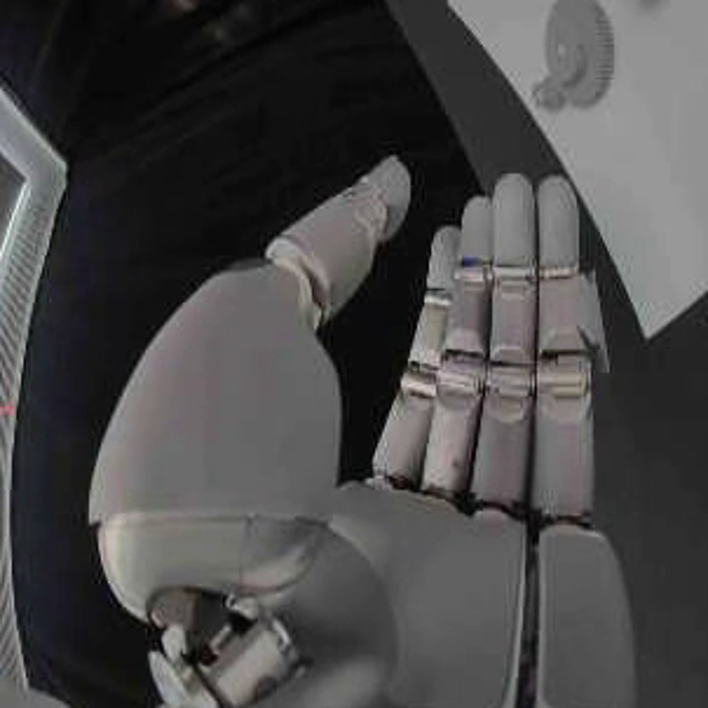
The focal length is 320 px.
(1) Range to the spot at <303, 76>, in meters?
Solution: About 0.93 meters.
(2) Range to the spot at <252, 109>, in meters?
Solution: About 0.94 meters.
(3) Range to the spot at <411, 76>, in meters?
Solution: About 0.85 meters.
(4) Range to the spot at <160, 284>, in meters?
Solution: About 0.84 meters.
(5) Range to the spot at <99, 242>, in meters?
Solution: About 0.94 meters.
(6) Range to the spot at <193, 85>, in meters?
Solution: About 1.04 meters.
